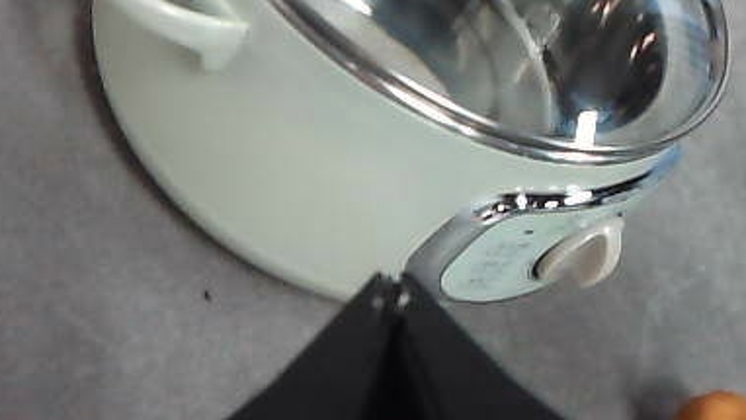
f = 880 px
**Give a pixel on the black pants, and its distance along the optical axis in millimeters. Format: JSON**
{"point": null, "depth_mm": null}

